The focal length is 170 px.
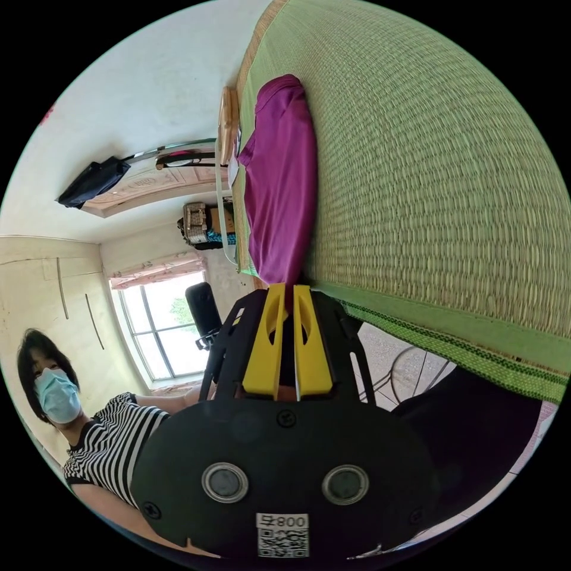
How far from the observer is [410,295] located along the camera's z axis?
0.306 feet

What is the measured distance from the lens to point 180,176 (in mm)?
1436

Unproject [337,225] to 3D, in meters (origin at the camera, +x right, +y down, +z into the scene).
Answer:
(0.049, -0.065, 0.157)

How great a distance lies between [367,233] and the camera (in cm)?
12.2

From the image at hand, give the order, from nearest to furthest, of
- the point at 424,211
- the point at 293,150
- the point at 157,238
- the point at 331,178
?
the point at 424,211 < the point at 331,178 < the point at 293,150 < the point at 157,238

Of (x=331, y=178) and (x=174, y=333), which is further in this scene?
(x=174, y=333)

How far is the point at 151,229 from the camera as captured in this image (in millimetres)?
2582

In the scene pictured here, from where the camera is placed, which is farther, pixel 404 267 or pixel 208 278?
pixel 208 278

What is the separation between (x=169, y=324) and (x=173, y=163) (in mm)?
3500

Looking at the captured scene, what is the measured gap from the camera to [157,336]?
10.555ft

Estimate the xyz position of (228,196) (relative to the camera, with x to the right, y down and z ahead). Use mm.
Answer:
(-916, -1415, 2223)

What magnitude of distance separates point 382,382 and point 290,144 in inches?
47.08

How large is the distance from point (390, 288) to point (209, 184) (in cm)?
258.3

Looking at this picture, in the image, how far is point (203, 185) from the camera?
1.867 m

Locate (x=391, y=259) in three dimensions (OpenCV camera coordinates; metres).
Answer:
(0.074, -0.022, 0.106)

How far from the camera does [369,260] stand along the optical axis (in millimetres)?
126

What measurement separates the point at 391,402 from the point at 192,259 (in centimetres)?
359.2

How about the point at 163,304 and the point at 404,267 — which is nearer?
the point at 404,267

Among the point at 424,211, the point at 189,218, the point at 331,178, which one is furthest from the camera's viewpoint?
the point at 189,218

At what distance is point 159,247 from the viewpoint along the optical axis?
272.4 cm

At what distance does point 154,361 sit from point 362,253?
5.182 meters

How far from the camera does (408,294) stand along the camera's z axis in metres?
0.095

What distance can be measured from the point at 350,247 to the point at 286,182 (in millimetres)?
161
